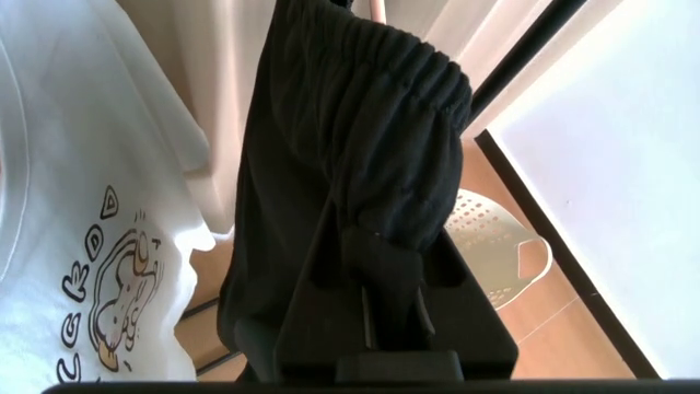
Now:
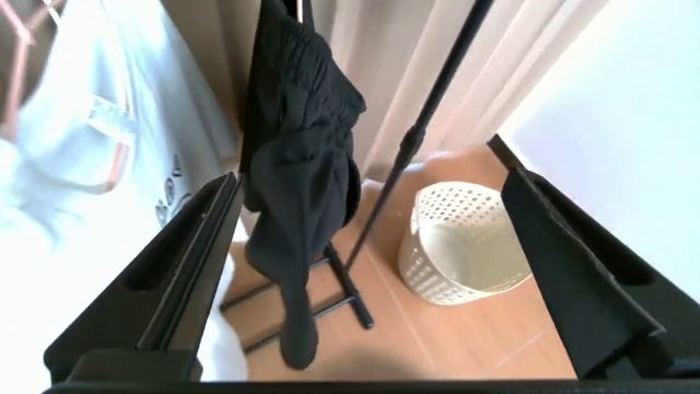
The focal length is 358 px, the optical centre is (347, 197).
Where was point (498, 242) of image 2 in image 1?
[483, 249]
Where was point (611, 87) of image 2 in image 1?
[617, 93]
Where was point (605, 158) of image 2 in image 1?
[600, 167]
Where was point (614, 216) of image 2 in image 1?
[601, 227]
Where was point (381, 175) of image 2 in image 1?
hidden
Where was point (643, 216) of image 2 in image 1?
[632, 230]
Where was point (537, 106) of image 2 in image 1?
[533, 105]
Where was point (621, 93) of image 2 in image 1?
[627, 101]
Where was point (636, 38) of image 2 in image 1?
[651, 43]
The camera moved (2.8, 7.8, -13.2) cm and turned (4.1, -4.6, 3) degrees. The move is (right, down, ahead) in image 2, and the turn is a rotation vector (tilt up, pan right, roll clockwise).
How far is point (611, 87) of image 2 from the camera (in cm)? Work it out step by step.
Same point in image 1: (617, 93)
Lens distortion: small
Without the rotation = (617, 93) rotated by (-4.1, 4.6, -3) degrees = (653, 99)
Shift in x = 653 - 611 = 42 px
Pixels from centre = 653 - 347 = 306 px
Depth = (focal length * move right - pixels from centre * move ahead) / shift = (358 * 2.8 - 306 * (-13.2)) / 42 = (1002.4 - (-4039.2)) / 42 = 5041.6 / 42 = 120.0 cm
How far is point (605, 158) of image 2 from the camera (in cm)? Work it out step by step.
Same point in image 1: (600, 167)
Lens distortion: small
Without the rotation = (600, 167) rotated by (-4.1, 4.6, -3) degrees = (643, 177)
Shift in x = 643 - 605 = 38 px
Pixels from centre = 643 - 347 = 296 px
Depth = (focal length * move right - pixels from centre * move ahead) / shift = (358 * 2.8 - 296 * (-13.2)) / 38 = (1002.4 - (-3907.2)) / 38 = 4909.6 / 38 = 129.2 cm
